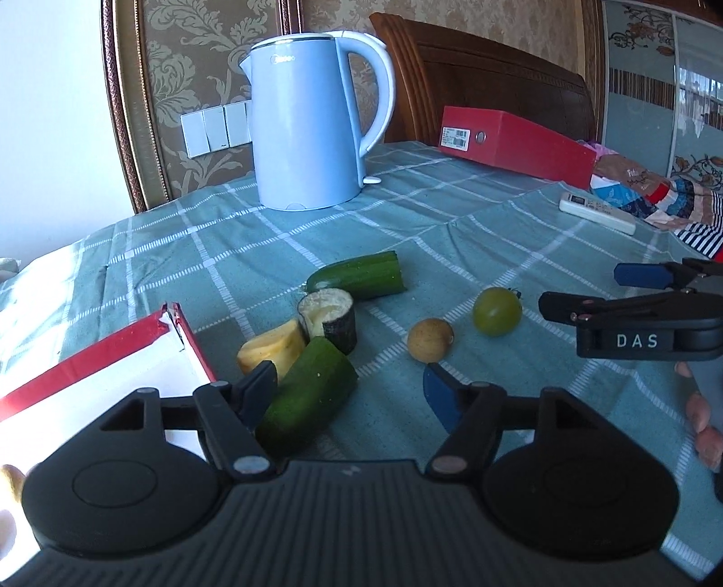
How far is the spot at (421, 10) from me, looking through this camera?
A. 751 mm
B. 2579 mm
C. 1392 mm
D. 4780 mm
A
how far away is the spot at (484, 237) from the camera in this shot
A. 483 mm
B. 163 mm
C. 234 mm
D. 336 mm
D
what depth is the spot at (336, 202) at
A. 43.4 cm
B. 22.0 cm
A
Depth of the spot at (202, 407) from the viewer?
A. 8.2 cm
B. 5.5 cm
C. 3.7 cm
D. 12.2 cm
A
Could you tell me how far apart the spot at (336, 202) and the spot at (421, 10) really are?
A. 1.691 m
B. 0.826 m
B
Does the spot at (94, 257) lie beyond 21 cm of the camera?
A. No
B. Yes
B
